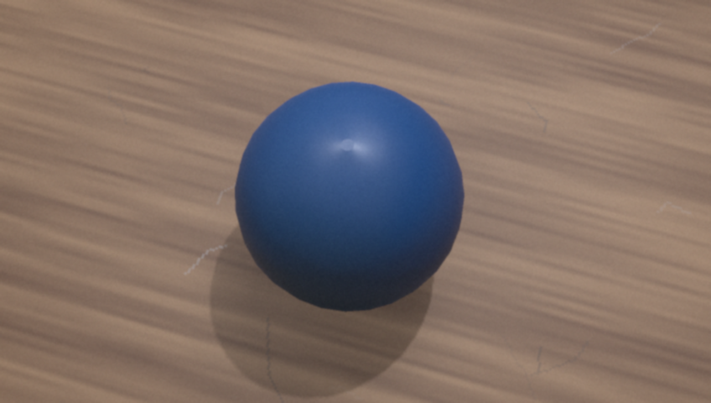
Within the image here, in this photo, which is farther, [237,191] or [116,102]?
[116,102]

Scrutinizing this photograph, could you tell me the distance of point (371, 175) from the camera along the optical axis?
22.3 cm

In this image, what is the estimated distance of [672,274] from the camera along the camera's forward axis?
0.272 meters

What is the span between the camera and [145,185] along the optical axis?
0.284m

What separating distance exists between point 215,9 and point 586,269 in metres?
0.135

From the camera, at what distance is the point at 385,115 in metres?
0.231

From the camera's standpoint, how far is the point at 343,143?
22.5 centimetres

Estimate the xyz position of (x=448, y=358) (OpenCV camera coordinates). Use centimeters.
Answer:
(2.4, 4.1, 26.3)

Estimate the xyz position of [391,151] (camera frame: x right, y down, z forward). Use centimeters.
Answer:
(0.8, -1.1, 22.6)

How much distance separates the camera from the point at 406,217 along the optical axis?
22.6 centimetres

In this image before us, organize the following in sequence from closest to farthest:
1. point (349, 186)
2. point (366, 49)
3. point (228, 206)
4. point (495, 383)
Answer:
point (349, 186) → point (495, 383) → point (228, 206) → point (366, 49)

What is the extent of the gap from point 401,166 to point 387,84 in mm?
75

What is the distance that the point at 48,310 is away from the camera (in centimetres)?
27.0

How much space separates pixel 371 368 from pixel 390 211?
0.184 ft

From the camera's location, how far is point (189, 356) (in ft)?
0.867

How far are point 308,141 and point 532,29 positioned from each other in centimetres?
10.7

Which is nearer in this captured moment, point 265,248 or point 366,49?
point 265,248
